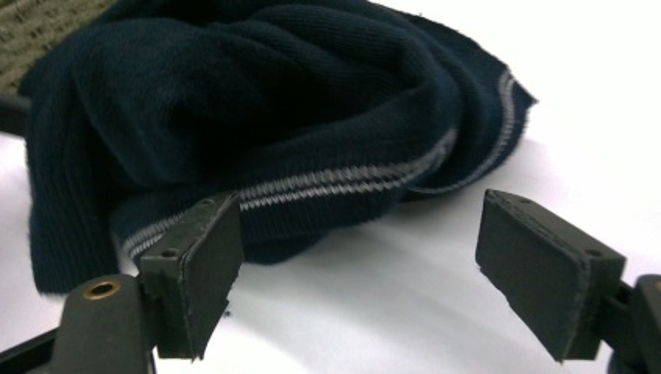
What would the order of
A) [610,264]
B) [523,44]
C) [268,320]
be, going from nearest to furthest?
[610,264] < [268,320] < [523,44]

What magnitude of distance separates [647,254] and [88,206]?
253 mm

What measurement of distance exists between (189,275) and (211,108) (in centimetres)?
7.9

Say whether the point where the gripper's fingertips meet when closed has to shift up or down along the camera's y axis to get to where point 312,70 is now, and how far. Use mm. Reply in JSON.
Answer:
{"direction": "up", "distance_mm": 51}

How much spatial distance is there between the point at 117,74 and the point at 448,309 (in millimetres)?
163

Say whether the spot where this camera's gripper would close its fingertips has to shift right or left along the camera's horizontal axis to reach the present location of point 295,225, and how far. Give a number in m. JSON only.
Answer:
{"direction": "left", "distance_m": 0.023}

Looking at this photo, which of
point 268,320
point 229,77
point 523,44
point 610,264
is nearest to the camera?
point 610,264

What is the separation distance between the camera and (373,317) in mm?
146

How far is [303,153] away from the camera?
129 millimetres

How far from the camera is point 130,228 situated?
162 mm

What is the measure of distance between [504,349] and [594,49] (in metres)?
0.210

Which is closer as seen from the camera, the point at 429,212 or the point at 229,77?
the point at 229,77

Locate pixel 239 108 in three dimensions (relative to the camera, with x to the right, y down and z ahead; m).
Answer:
(-0.035, -0.031, 0.133)

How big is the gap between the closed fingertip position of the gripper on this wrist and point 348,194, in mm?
14

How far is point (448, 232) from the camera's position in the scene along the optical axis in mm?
163

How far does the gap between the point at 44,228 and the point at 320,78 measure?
0.158 meters

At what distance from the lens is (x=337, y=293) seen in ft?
0.511

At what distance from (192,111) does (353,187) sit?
66 millimetres

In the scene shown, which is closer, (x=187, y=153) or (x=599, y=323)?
(x=599, y=323)

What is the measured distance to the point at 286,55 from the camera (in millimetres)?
130

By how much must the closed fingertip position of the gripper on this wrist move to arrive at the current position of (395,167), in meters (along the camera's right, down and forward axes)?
(0.014, -0.013, 0.009)

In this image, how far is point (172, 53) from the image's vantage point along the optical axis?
123 millimetres

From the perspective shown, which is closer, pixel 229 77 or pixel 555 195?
pixel 229 77

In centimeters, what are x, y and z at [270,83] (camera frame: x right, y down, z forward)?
(-2.3, -4.1, 13.3)

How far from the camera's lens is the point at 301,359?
141mm

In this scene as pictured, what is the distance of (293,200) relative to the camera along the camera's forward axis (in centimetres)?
13.1

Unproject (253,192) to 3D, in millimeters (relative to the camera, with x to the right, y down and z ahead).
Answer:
(-31, 2, 136)
